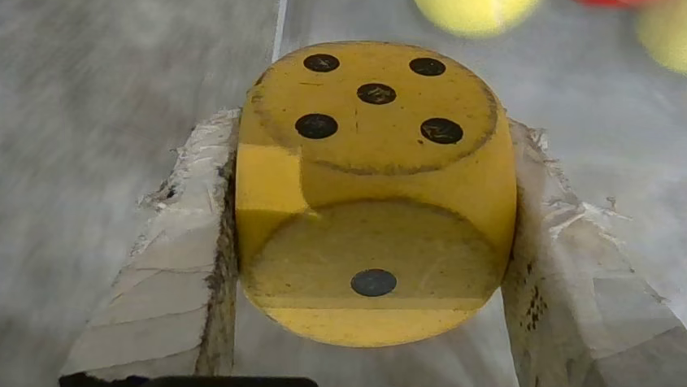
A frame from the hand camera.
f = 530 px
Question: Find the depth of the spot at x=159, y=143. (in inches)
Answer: 12.5

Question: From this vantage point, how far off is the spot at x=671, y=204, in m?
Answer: 0.406

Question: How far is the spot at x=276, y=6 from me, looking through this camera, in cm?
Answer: 27.9

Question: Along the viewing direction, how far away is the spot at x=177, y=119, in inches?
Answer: 12.2

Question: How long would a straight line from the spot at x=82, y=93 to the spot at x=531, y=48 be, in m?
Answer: 0.267

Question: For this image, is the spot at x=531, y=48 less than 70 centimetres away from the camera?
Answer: Yes

